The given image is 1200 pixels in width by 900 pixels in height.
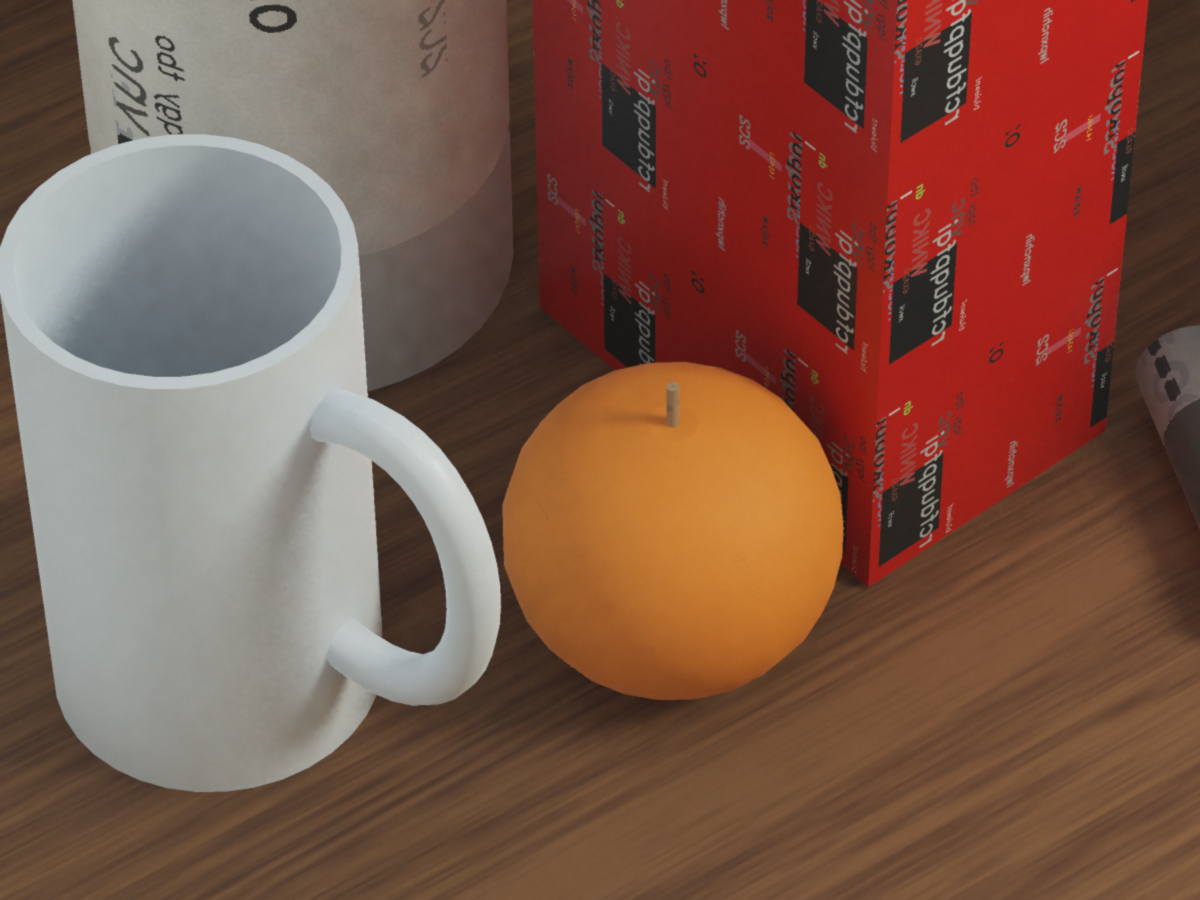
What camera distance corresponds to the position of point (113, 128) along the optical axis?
98.9cm

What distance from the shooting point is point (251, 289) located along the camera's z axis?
935 mm

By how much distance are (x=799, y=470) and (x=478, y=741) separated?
0.279ft

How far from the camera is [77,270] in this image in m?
0.920

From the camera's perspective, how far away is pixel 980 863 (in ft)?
3.075

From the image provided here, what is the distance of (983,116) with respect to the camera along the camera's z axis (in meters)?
0.909

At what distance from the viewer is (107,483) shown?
2.917 feet

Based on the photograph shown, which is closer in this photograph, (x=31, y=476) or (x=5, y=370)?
(x=31, y=476)

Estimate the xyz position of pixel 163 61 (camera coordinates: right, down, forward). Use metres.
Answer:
(-0.086, -0.076, 0.959)

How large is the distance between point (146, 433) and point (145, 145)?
6.3 centimetres

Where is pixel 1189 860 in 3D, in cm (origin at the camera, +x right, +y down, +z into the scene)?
(11.3, 7.9, 93.7)

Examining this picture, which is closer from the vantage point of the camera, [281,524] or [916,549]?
[281,524]

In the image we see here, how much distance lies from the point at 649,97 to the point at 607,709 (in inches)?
4.75

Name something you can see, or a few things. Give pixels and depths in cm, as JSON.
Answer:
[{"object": "mug", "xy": [218, 474], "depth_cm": 88.5}]

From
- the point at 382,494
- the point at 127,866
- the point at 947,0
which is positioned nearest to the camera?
the point at 947,0

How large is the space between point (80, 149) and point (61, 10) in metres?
0.046

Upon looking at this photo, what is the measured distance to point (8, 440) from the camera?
1014 millimetres

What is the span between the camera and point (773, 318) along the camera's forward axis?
0.960m
